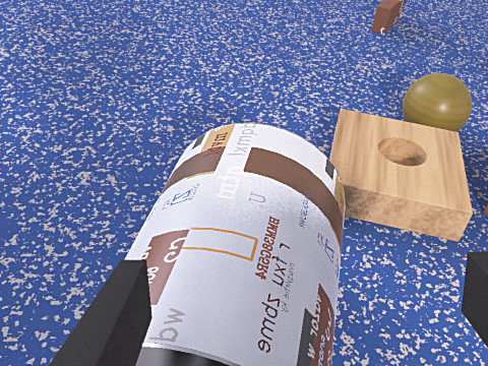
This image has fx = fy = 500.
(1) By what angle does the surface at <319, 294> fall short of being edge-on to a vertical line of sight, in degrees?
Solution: 38
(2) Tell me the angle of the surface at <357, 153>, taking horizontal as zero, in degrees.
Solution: 0
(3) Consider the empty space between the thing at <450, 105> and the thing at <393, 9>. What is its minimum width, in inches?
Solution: 5.8
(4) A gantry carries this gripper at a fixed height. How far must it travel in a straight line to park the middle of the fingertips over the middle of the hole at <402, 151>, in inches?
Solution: 7.1
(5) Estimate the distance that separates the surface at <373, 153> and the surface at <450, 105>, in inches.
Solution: 2.7
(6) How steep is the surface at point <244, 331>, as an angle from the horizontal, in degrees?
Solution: 15
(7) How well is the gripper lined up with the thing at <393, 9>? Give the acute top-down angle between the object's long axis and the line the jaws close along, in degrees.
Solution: 60
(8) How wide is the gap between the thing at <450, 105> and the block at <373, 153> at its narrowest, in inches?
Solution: 0.2
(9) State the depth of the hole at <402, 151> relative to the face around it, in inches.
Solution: 0.5
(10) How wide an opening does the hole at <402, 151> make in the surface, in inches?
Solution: 1.1
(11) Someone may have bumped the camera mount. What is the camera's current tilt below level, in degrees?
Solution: 39
